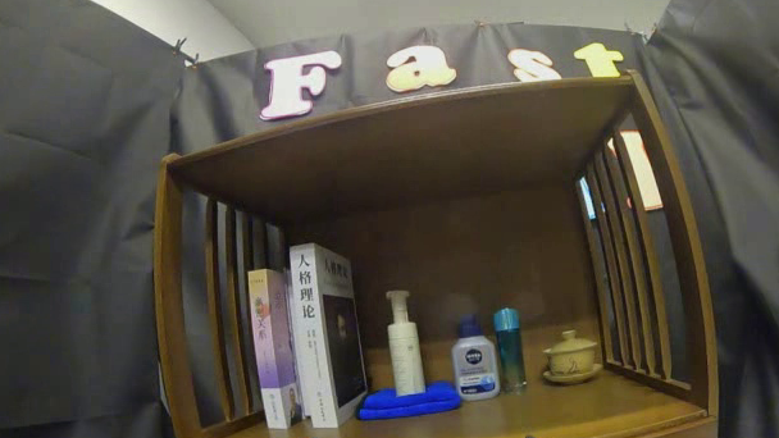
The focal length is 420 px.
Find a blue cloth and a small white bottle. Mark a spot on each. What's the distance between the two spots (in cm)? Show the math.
Blue cloth: pixel (382, 407), depth ≈ 52.5 cm
Small white bottle: pixel (473, 350), depth ≈ 57.3 cm
Offset in the image plane ≈ 14.7 cm
Depth offset = 57.3 - 52.5 = 4.8 cm
Distance = √(offset in the image plane² + depth offset²) = √(14.7² + 4.8²) = 15.5 cm
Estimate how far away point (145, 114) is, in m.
0.929
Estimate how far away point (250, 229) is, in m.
0.605
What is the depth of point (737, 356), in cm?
85.6
